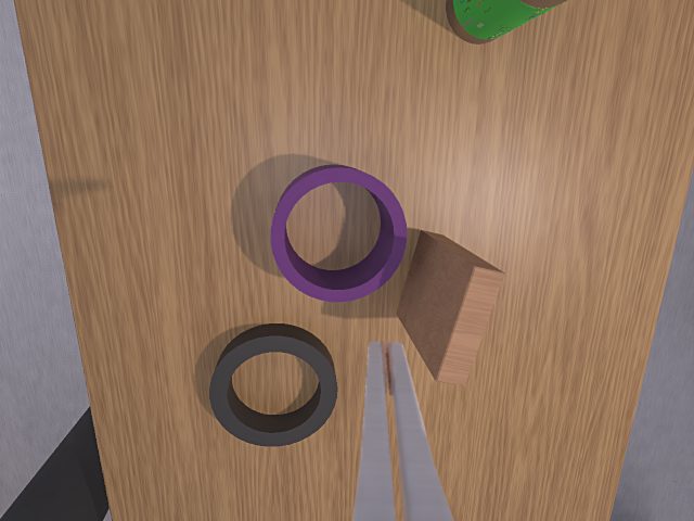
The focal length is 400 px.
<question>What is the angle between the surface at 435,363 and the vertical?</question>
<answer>1 deg</answer>
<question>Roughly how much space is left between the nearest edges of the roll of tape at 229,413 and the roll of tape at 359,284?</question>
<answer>4.5 centimetres</answer>
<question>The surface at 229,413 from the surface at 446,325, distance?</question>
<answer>19.7 centimetres</answer>
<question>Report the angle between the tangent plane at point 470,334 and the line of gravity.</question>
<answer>90 deg</answer>
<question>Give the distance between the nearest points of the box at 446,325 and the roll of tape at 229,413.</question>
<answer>6.7 centimetres</answer>
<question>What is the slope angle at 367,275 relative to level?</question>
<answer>89 deg</answer>
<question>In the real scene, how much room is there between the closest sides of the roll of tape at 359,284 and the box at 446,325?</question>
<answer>2.4 centimetres</answer>
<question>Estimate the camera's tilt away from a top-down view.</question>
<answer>17 deg</answer>
